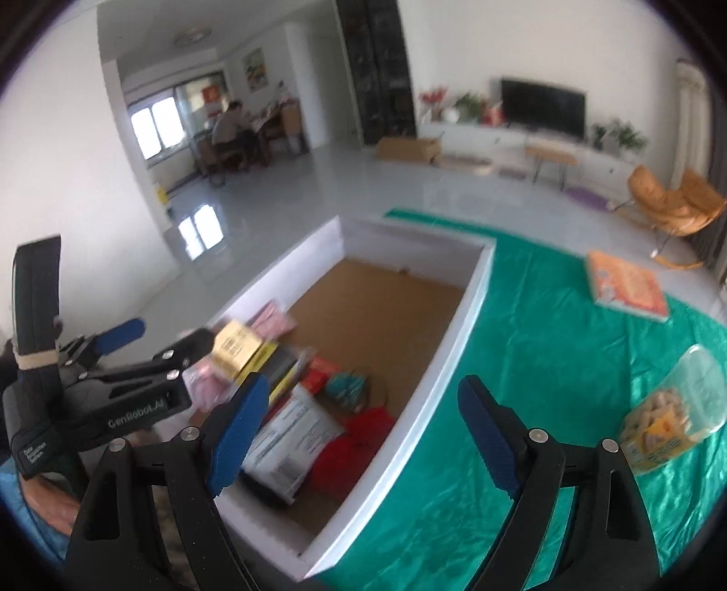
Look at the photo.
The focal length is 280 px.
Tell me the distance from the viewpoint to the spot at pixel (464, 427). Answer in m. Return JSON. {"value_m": 0.321}
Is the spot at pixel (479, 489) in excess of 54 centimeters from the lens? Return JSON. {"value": false}
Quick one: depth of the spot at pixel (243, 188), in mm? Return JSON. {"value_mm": 3188}
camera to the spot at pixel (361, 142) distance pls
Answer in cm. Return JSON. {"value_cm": 331.6}
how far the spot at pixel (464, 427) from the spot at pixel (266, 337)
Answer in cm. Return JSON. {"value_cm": 34.8}
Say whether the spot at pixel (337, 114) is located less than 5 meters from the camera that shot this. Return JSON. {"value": true}
